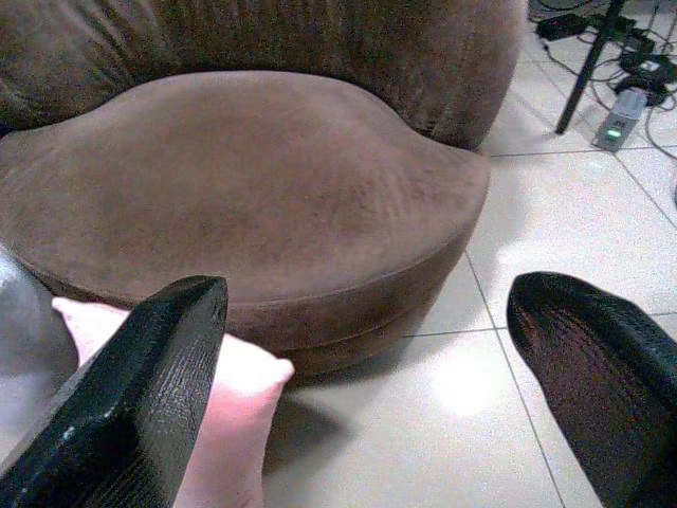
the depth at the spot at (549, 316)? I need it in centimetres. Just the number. 8.5
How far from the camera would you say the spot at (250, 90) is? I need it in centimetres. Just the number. 75.4
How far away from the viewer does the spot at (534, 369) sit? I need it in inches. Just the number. 3.8
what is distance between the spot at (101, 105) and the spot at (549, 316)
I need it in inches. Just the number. 34.4
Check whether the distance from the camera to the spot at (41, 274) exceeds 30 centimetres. Yes
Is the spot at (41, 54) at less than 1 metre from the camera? Yes
